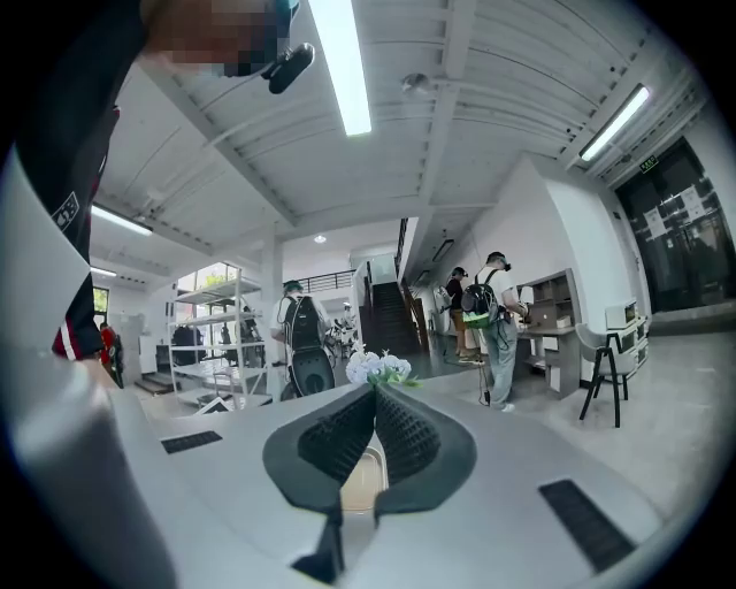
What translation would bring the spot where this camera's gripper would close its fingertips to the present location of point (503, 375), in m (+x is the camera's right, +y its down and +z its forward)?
(1.398, 0.774, 1.381)

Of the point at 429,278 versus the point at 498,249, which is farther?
the point at 429,278

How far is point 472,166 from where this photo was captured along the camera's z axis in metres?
1.855

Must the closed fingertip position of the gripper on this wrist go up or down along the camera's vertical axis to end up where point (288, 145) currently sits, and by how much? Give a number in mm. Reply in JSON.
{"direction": "up", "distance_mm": 1645}

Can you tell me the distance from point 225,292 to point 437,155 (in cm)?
353.6

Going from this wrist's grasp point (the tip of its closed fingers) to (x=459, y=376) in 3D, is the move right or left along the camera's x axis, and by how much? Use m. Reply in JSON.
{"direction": "right", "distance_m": 1.181}

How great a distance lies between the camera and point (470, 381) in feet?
6.674

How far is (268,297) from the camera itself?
2.450 m

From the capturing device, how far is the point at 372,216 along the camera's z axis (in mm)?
2496

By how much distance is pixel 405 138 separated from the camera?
1490mm

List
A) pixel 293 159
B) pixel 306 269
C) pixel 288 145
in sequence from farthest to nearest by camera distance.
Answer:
pixel 306 269, pixel 293 159, pixel 288 145

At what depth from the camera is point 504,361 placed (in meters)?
1.488

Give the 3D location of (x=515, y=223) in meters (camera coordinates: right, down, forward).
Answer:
(2.131, -1.086, 2.019)

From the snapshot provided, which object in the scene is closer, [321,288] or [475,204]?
[475,204]

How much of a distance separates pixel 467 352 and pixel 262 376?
139.68 inches

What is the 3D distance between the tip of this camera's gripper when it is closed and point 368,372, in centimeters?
33.0

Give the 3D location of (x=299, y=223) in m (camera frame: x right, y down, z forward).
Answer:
(-1.150, -1.182, 2.560)

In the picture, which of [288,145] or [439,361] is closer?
[288,145]

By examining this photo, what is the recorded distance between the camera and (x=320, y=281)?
191.45 inches

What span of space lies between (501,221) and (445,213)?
104.4 centimetres

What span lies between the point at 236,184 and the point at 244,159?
437mm

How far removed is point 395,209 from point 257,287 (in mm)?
2408

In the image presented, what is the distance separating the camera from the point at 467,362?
2442mm

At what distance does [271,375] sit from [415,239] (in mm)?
3433

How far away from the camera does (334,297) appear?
4775 mm

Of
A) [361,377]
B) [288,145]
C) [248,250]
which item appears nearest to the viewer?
[361,377]

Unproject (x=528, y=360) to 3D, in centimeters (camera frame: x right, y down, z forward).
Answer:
(225.9, 91.1, 191.4)
